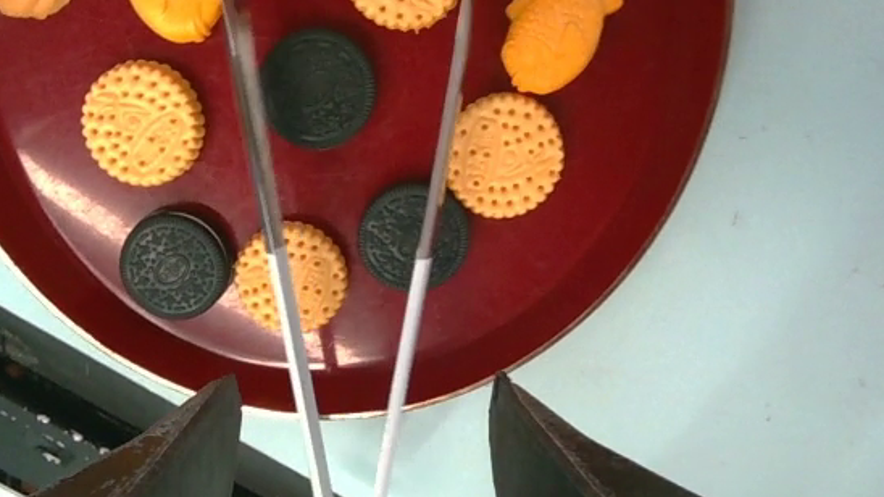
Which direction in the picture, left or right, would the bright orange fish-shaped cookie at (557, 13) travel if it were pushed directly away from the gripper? right
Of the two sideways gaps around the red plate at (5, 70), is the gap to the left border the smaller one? yes
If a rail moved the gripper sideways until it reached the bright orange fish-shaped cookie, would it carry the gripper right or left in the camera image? right
